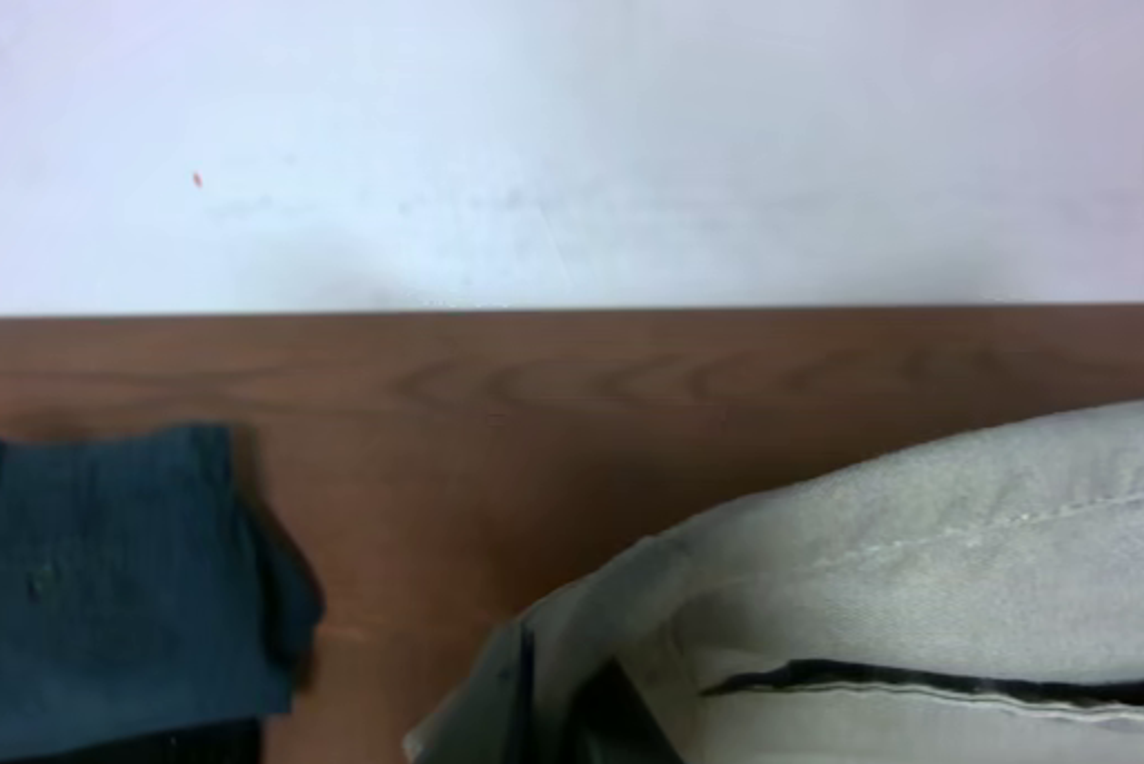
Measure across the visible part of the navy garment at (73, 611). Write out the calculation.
True size ≈ 20.0 cm
Edges: (72, 447), (74, 748)
Apparent size = √((74 - 72)² + (748 - 447)²) = 301 px
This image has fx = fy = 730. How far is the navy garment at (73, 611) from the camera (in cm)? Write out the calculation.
Distance = focal length × true size / apparent size = 730 × 20.0 / 301 = 48.5 cm
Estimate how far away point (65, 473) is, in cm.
49.8
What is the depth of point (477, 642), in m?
0.565
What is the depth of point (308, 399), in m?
0.693
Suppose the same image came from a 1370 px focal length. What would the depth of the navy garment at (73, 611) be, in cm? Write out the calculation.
Distance = focal length × true size / apparent size = 1370 × 20.0 / 301 = 91.0 cm
